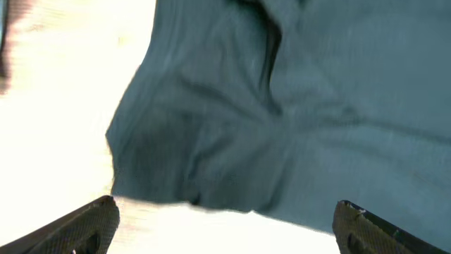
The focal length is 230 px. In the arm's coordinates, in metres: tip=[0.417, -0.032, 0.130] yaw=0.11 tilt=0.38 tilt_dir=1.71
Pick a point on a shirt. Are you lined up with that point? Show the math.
Shirt: at (282, 106)
Going straight down, the gripper lands at: (226, 150)
Error right in the picture: about 0.054 m
Error up in the picture: about 0.045 m
Picture right, in the arm's axes = (cos(yaw), sin(yaw)) = (cos(0.11), sin(0.11)) = (0.994, 0.110)
Picture up, in the arm's axes = (-sin(yaw), cos(yaw)) = (-0.110, 0.994)
Move = error right * picture right + error up * picture up = 0.054 * (0.994, 0.110) + 0.045 * (-0.110, 0.994) = (0.049, 0.051) m
Target = tip + move = (0.417, -0.032) + (0.049, 0.051) = (0.466, 0.019) m
Distance to move = sqrt(0.049^2 + 0.051^2) = 0.071 m
Lined up (within 0.02 m)? 0.071 >= 0.02, so no
